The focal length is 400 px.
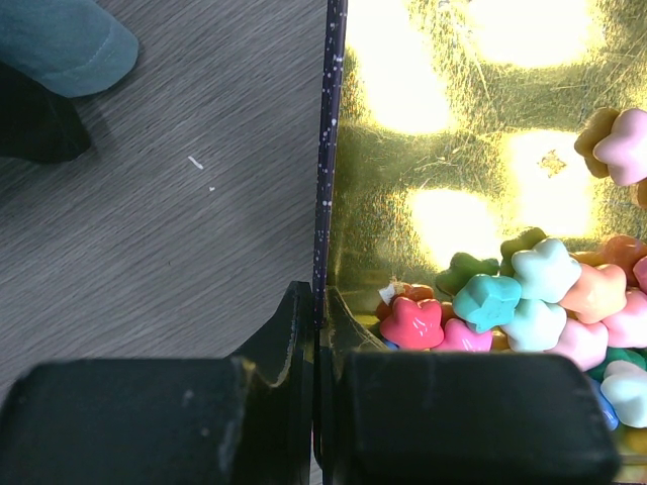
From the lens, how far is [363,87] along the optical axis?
13.1cm

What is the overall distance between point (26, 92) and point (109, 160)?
5.6 centimetres

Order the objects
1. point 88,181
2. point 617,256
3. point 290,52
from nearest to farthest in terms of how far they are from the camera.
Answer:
point 617,256, point 290,52, point 88,181

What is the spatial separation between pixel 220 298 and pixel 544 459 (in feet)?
0.690

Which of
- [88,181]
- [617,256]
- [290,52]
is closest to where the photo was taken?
[617,256]

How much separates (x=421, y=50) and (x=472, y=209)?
0.058m

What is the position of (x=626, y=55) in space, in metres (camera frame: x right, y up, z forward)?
(0.099, 0.062, 0.129)

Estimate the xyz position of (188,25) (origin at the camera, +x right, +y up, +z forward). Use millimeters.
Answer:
(-77, 124, 223)

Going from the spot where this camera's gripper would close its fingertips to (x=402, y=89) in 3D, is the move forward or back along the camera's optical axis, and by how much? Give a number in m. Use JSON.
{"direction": "back", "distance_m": 0.018}

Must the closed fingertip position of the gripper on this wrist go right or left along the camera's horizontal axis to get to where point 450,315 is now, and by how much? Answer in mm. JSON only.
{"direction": "right", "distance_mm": 53}

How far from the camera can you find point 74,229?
23.8cm

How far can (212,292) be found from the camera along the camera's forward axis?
0.226 m

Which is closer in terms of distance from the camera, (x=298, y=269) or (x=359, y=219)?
(x=359, y=219)

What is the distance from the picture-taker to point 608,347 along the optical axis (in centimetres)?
15.2

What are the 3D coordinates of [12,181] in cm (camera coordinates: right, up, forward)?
(-19.3, 3.9, 24.3)

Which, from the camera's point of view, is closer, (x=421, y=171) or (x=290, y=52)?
(x=421, y=171)

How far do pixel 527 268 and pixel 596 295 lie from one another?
0.083 ft

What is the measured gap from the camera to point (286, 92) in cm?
21.6

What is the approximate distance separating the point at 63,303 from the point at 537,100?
0.269m

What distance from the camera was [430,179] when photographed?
141mm

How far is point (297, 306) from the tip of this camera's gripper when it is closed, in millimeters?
33

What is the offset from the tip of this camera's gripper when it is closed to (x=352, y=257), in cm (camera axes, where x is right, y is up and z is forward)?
(1.4, 1.3, 0.1)

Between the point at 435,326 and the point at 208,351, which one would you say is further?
the point at 208,351

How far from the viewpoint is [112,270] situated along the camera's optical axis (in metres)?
0.235

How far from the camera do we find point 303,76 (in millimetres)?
214

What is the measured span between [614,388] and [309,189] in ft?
0.517

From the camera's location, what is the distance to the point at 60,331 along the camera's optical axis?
9.52 inches
